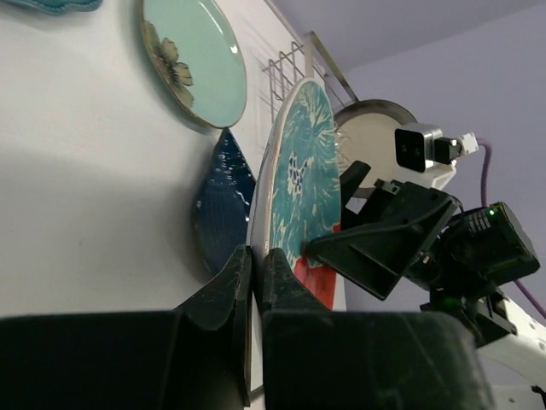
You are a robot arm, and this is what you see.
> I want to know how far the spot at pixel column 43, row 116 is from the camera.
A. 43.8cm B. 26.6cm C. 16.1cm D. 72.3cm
B
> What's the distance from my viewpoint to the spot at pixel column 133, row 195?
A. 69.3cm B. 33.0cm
B
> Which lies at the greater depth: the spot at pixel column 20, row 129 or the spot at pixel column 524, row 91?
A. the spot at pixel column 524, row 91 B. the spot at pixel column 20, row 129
A
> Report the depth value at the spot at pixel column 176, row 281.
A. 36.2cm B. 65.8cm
A
